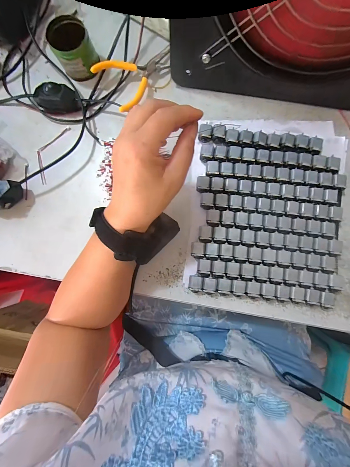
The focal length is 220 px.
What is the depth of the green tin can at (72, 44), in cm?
31.8
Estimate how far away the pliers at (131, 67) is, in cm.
32.5
